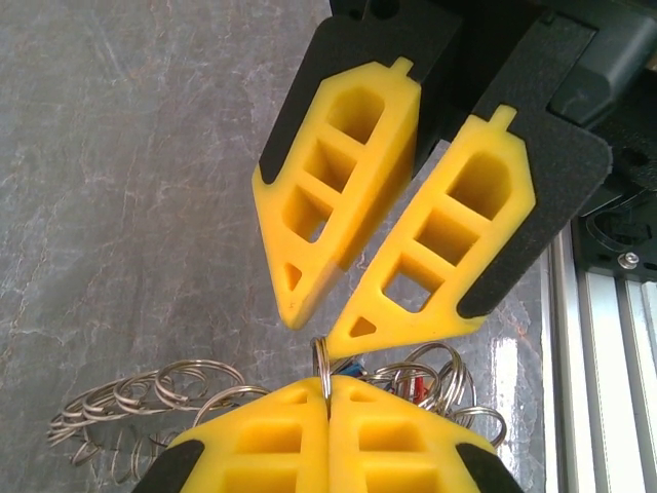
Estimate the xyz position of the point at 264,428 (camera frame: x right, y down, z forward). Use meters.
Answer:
(-0.011, 0.032, 0.072)

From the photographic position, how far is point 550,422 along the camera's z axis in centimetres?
26.5

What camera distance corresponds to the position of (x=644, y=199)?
34.2cm

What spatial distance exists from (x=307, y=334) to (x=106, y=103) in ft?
1.109

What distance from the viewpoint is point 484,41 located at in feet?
0.292

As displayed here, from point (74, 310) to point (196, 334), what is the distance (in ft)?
0.323

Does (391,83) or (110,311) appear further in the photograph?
(110,311)

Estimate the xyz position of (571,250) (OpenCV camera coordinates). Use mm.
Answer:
(205, 2, 331)

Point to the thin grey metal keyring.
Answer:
(320,362)

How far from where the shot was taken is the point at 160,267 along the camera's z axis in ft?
1.065

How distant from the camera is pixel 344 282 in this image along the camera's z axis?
316 mm

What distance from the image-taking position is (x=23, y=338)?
0.964 ft

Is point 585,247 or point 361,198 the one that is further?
point 585,247

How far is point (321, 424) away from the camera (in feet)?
0.228

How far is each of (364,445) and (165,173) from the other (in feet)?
1.174

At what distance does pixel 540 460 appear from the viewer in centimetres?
25.1

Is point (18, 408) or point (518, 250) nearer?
point (518, 250)

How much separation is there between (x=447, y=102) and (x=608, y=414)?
10.47 inches
